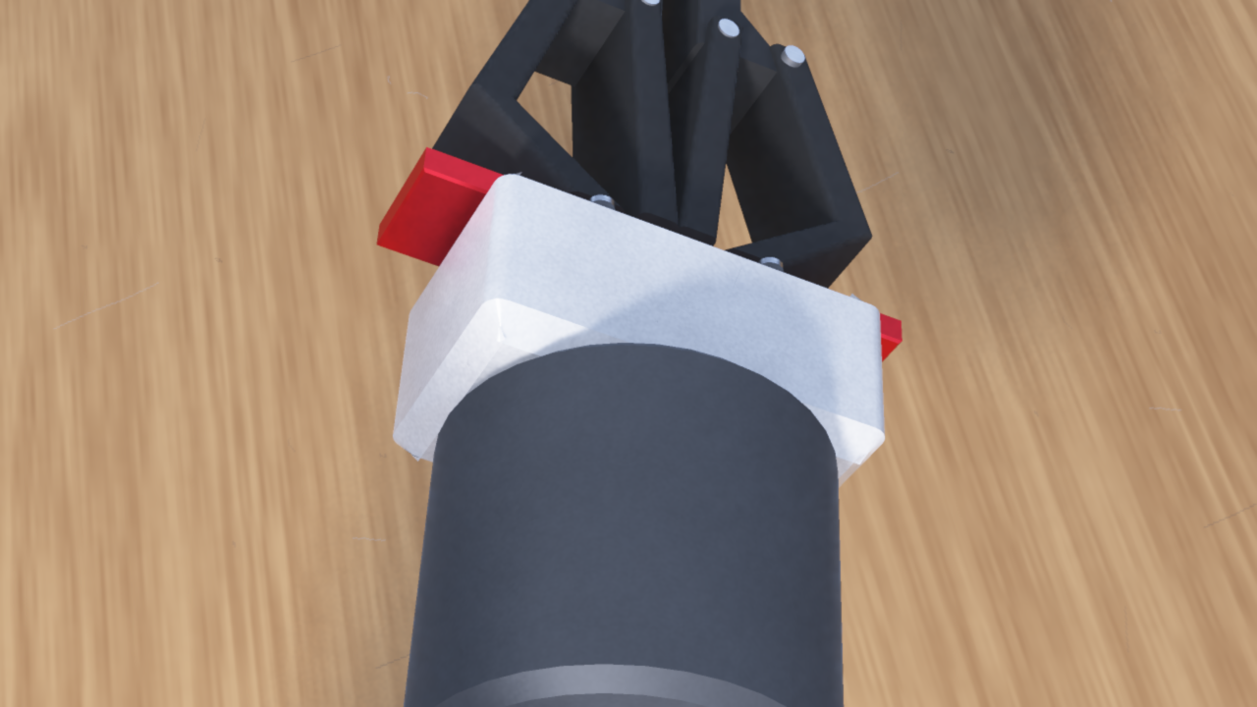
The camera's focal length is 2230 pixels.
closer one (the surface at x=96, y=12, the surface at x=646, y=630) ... The surface at x=646, y=630
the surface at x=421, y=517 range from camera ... 73.8 centimetres
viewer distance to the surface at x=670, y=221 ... 40.5 centimetres
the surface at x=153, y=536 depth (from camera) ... 73.4 centimetres
